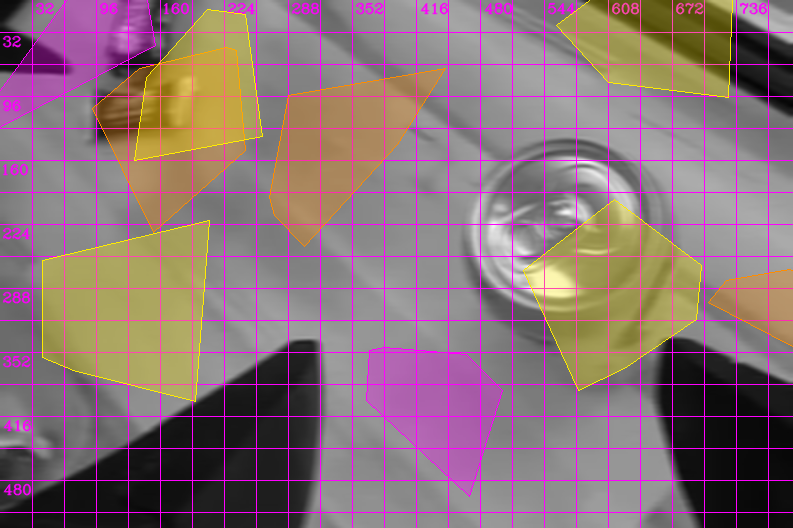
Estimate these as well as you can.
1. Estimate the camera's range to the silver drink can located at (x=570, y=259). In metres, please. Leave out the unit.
0.200
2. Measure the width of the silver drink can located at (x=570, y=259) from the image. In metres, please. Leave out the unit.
0.060
